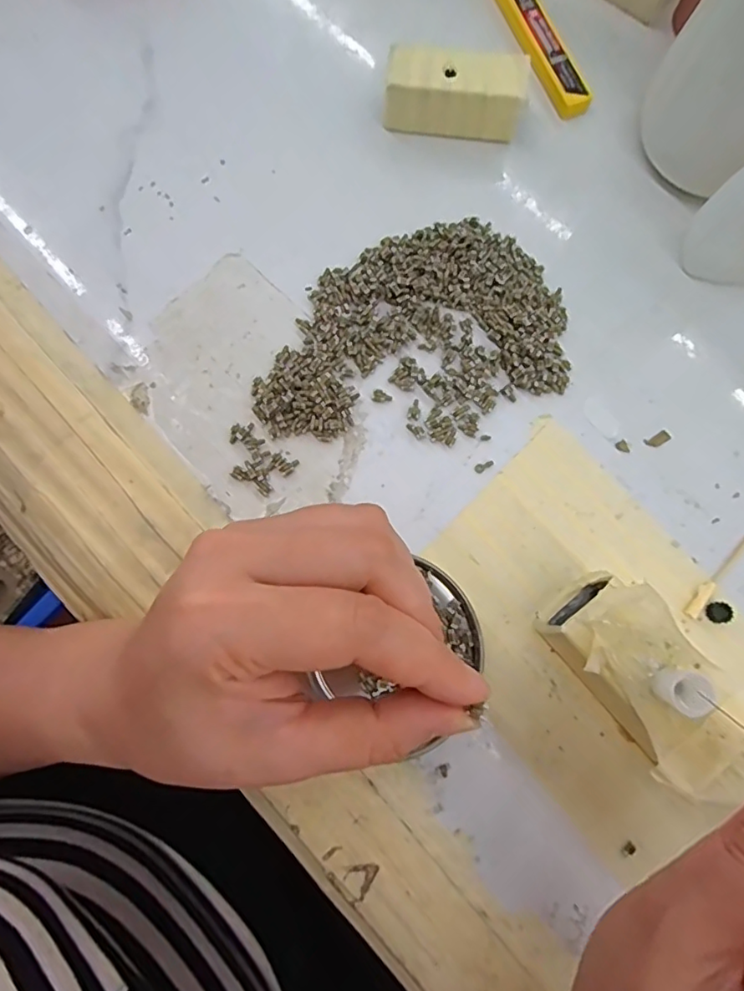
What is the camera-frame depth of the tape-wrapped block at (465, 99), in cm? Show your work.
Edges: (385, 88), (525, 101)
Real size across the view ~ 6.7 cm
Size in the image = sqrt((525 - 385)**2 + (101 - 88)**2) = 141 px
Focal length ~ 560 px
Depth = focal length * real size / size in the image = 560 * 6.7 / 141 = 26.6 cm
